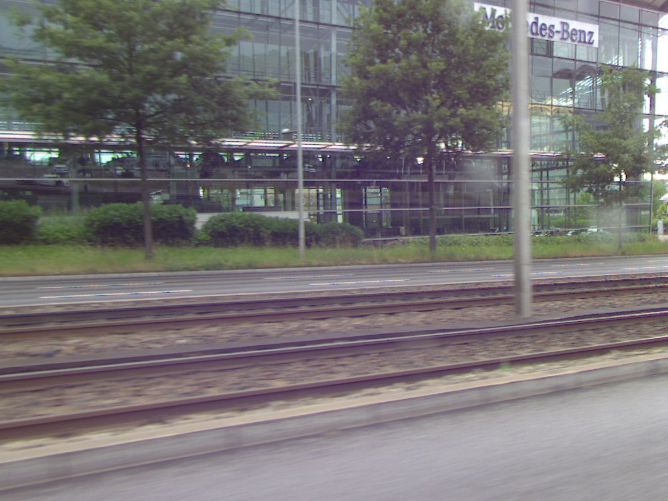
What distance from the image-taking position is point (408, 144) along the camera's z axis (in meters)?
23.5

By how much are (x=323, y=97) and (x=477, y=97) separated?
57.7 feet

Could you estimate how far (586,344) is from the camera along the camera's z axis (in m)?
7.19

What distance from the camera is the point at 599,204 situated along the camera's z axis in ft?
102

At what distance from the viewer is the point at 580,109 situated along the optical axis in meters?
32.2

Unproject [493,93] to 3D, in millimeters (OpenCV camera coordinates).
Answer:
(7445, -7005, 27535)

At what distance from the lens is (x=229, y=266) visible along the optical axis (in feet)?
70.1

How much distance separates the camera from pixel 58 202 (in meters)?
33.9

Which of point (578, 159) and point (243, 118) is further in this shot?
point (578, 159)

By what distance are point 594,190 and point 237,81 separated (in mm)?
20467

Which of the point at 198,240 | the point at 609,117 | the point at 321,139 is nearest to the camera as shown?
the point at 198,240

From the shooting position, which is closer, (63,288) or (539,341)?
(539,341)

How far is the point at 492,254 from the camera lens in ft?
88.0

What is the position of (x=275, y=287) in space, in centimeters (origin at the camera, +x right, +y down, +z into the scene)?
(-125, 76, 1331)

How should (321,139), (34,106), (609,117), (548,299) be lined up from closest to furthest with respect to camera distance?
(548,299) → (34,106) → (609,117) → (321,139)

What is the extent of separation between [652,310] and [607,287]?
2.52 m

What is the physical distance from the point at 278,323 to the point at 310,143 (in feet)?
97.1

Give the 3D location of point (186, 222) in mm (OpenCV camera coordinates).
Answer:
(-6543, -1227, 27474)

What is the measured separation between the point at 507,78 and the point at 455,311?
379cm

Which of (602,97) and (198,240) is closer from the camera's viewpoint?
(198,240)

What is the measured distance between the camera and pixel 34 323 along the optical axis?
8.97m

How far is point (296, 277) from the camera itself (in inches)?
642

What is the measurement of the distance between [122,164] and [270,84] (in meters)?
32.9
